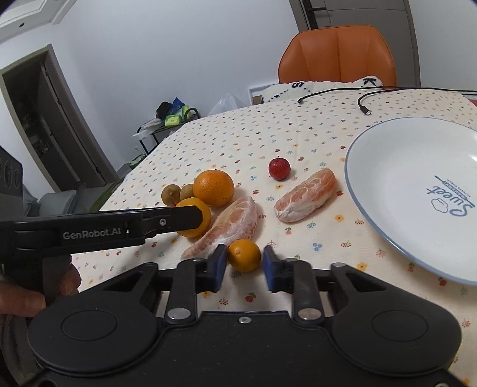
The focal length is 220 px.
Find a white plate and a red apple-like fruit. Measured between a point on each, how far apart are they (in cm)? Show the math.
White plate: at (411, 170), depth ≈ 18.0 cm
Red apple-like fruit: at (279, 167), depth ≈ 23.9 cm
Gap across the image ≈ 13.3 cm
Depth gap = 23.9 - 18.0 = 5.9 cm
Straight-line distance = √(gap across the image² + depth gap²) = √(13.3² + 5.9²) = 14.5 cm
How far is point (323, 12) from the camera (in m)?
1.07
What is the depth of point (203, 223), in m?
0.20
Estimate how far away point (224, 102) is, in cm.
153.1
